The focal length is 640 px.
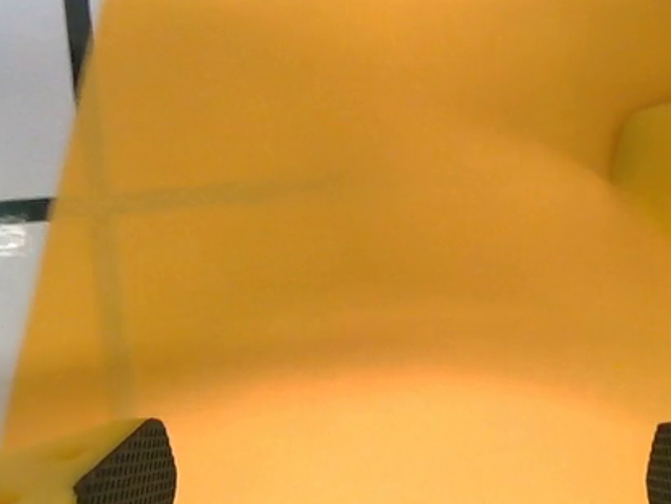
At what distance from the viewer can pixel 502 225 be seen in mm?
142

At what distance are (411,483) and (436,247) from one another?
5.1cm

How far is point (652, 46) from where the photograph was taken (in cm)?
15.1

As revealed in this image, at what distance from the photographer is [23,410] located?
0.12 metres

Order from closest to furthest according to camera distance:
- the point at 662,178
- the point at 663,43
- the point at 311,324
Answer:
1. the point at 662,178
2. the point at 311,324
3. the point at 663,43

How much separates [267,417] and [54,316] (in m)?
0.04

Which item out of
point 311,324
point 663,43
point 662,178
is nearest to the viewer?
point 662,178

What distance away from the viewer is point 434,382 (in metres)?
0.14

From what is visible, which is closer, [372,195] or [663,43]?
[372,195]

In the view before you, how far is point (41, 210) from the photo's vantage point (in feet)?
0.37

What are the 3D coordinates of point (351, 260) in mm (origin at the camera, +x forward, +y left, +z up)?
(132, -4, -2)

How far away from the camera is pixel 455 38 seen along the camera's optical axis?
0.13 metres

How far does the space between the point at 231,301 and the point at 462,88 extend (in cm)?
6.6

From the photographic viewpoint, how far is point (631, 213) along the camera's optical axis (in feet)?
0.51

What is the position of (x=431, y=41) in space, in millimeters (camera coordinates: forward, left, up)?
(133, -20, 45)

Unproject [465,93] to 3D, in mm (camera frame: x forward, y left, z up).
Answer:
(136, -28, 34)

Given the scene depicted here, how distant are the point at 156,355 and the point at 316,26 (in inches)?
2.72

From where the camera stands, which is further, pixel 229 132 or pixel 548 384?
pixel 548 384

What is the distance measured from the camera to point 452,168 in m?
0.14

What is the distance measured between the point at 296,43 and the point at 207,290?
0.05 m

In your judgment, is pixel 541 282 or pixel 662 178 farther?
pixel 541 282

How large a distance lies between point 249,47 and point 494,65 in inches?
2.13

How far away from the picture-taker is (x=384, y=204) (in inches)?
5.23
